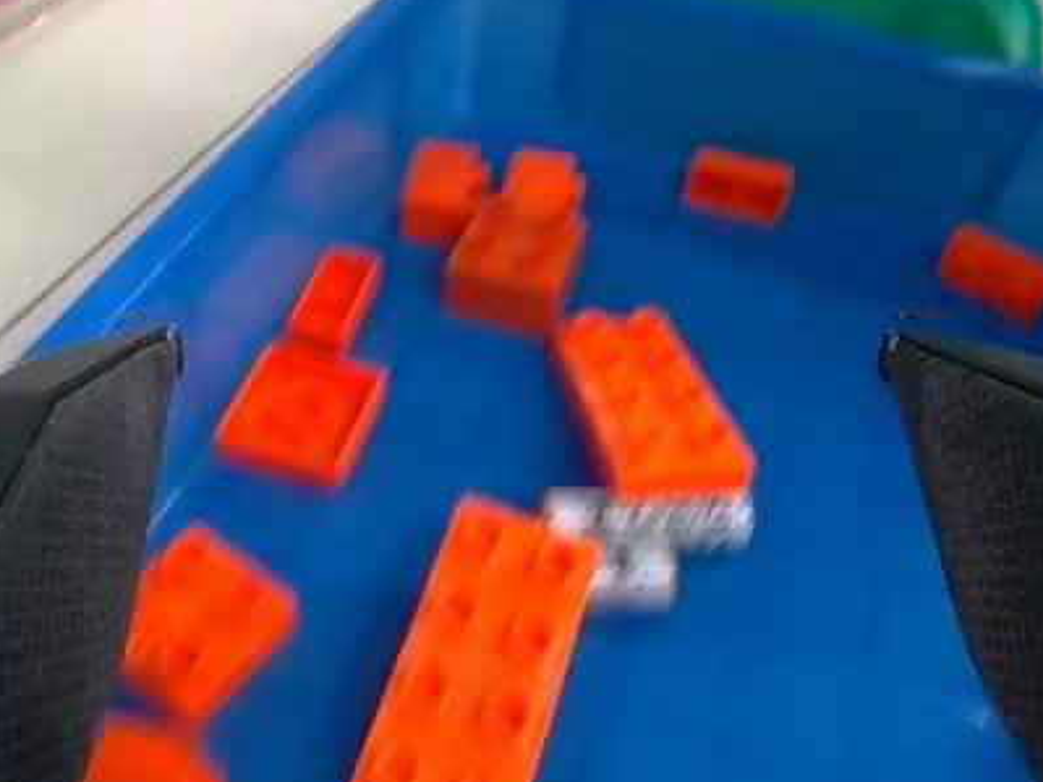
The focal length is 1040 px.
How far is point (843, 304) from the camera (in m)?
0.296
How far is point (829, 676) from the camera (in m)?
0.211
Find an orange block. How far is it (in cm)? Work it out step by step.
Pixel: (453, 749)
Opposite edges: (400, 652), (551, 710)
Apparent span = √((551 - 400)² + (710 - 652)²) = 162 px
Actual span ≈ 2.9 cm
Distance from the camera = focal length × actual span / apparent span = 1040 × 2.9 / 162 = 18.6 cm
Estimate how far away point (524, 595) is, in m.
0.200
